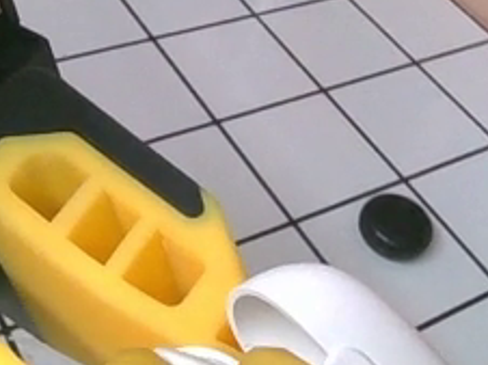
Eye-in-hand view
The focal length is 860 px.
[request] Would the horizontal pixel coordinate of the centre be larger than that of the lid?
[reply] no
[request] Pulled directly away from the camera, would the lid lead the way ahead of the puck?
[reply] no
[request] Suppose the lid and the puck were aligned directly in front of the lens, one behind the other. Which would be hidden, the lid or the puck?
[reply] the puck
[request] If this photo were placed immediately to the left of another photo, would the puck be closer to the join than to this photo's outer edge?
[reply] yes
